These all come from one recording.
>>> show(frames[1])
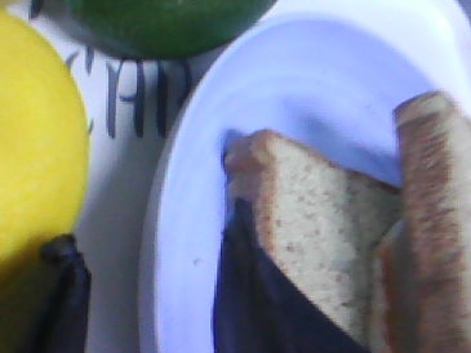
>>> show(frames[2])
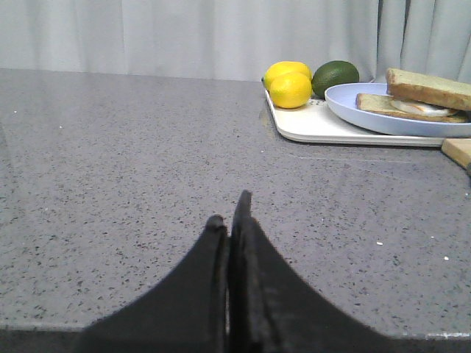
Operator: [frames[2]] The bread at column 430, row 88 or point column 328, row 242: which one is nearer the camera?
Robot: point column 328, row 242
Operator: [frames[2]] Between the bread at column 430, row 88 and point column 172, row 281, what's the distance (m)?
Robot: Estimated: 0.483 m.
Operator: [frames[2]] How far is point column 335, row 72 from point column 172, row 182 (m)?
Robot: 0.394 m or so.
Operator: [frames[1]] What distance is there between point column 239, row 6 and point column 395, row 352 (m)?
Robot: Estimated: 0.116 m.
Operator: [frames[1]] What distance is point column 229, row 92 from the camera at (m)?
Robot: I'd estimate 0.222 m.
